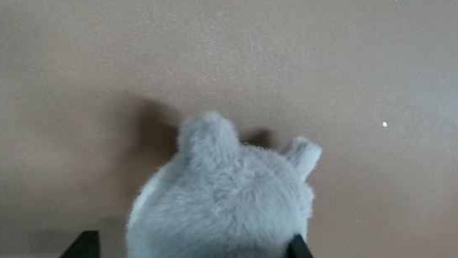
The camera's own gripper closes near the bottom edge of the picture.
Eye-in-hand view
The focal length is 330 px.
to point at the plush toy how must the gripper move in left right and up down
right: 1.2 cm, then up: 3.2 cm
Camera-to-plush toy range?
about 12.2 cm
